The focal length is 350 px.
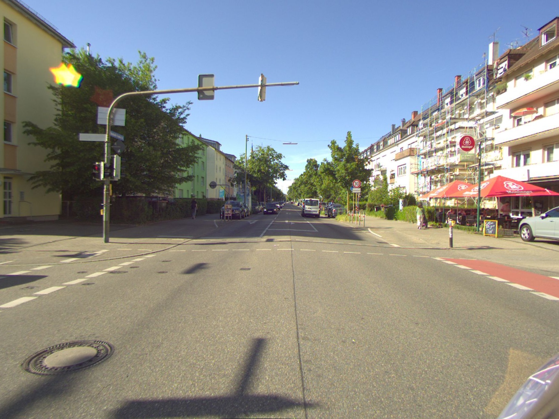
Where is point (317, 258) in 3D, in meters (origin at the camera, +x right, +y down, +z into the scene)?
(0.98, 1.23, 9.17)

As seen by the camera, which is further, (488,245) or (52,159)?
(52,159)

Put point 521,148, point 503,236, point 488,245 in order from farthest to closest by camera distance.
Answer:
point 521,148
point 503,236
point 488,245

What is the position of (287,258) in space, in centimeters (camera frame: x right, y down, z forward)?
(21, 122, 903)

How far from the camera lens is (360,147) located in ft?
98.8

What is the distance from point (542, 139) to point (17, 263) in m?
29.7

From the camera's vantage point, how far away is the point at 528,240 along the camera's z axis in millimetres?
15208

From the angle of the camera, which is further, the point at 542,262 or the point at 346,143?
the point at 346,143

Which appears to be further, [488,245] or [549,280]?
[488,245]

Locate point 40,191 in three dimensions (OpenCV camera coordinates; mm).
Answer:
(-15321, -1097, 21467)

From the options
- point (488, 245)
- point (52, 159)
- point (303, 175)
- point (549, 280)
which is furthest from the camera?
point (303, 175)

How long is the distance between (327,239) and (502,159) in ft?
71.9

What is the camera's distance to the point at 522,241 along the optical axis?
14.4 meters

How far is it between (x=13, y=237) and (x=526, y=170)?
26.9m

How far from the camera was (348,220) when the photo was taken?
1136 inches

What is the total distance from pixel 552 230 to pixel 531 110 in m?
14.1

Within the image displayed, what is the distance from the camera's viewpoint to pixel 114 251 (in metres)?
10.6

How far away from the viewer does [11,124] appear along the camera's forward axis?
19393 mm

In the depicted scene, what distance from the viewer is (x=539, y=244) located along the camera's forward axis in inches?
543

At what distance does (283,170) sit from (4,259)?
50122mm

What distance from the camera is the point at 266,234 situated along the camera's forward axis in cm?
1586

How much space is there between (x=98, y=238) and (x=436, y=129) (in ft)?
110

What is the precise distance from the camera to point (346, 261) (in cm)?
882
